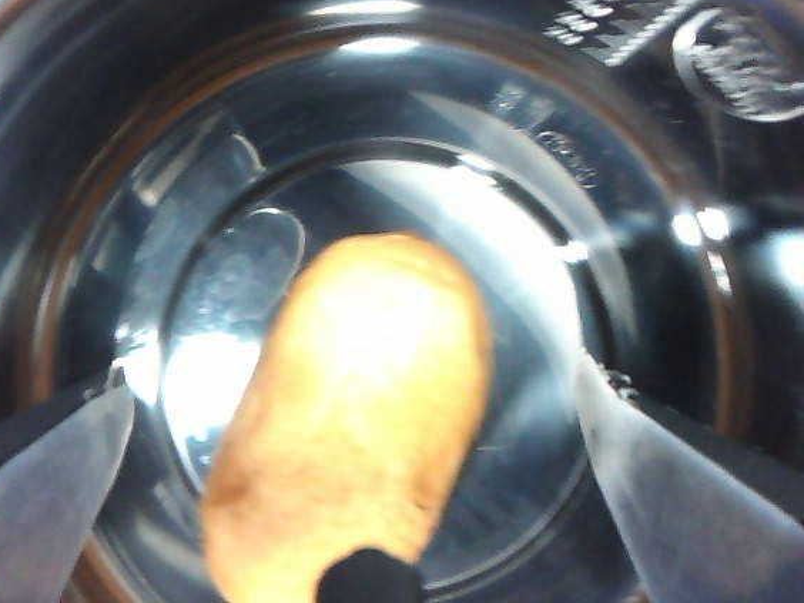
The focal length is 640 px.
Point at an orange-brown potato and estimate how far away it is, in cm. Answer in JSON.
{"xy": [348, 404], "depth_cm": 12.8}
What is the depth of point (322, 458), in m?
0.13
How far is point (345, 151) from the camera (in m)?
0.21
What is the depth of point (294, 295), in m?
0.14
